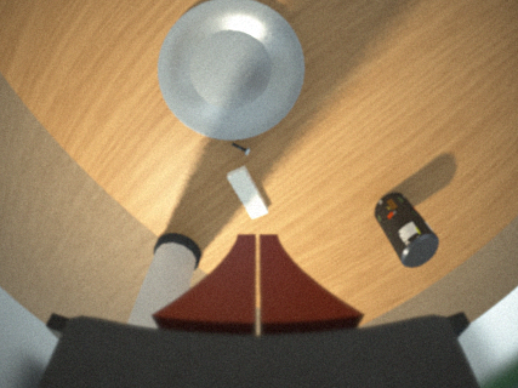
**whats the distance to the can from the gripper fingers
Answer in a sentence.**
Right now, the can is 30.7 centimeters from the gripper tips.

**how far till the fingertips are even with the plate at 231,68
Answer in a sentence.**
The forward offset of the plate from the gripper's fingertips along the approach axis is 26.4 centimeters.

**Based on the wrist camera, what up or down move of the end effector aligns it with the plate? Answer in a sentence.**
To bring the jaws onto the plate vertically in the wrist view, the gripper should travel 5.2 centimeters up.

**Based on the wrist camera, what up or down move of the end effector aligns it with the surface at 242,89? Answer in a sentence.**
In the eye-in-hand camera, the up/down gap between the gripper's aim and the surface at 242,89 is 2.5 centimeters up.

**Please say distance from gripper finger tip until the block. Tell me briefly.**
Distance from the fingertips to the block: 28.3 centimeters.

**camera image wise should i go up or down to be aiming at the surface at 143,58
Answer in a sentence.**
In my own camera frame, to point at the surface at 143,58 I have to go up.

**What lateral correction lines the TCP up with the plate? Answer in a sentence.**
The left-right offset of the plate with respect to the end effector is 3.4 centimeters to the left.

**If the gripper moves 60 centimeters in the direction it points, is it still short of the surface at 426,148, or not? Yes or no?**
no

